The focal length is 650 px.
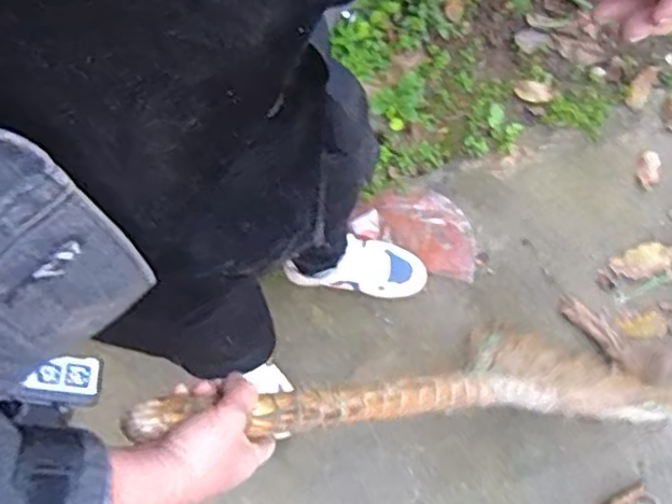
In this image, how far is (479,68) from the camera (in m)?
1.431

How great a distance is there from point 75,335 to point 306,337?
1121 mm

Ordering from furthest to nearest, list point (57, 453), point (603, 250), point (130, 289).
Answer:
point (603, 250)
point (57, 453)
point (130, 289)

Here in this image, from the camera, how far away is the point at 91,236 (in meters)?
0.224

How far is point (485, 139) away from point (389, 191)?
0.236 metres

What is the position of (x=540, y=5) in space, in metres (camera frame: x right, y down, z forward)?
(0.480, -0.579, 1.439)

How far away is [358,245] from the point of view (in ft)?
4.397

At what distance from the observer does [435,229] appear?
135.2 centimetres

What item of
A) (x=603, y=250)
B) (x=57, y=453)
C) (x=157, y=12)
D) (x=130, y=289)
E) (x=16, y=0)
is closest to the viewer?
(x=16, y=0)

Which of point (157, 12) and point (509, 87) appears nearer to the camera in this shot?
point (157, 12)

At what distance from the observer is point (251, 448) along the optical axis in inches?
22.28

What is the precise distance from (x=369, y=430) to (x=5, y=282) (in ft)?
3.714

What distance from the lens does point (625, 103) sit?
4.428 feet

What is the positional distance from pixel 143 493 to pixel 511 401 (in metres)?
0.500

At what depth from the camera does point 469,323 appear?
4.246 ft

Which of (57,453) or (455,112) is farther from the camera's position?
(455,112)

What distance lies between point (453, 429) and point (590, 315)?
1.140ft

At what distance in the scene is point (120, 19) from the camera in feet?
0.650

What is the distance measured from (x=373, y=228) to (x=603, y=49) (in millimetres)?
678

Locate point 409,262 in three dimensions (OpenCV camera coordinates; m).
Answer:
(0.157, 0.019, 1.325)

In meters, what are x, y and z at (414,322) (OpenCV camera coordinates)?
(0.165, 0.140, 1.326)

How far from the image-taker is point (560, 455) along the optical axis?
3.959ft

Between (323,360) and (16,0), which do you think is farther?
(323,360)
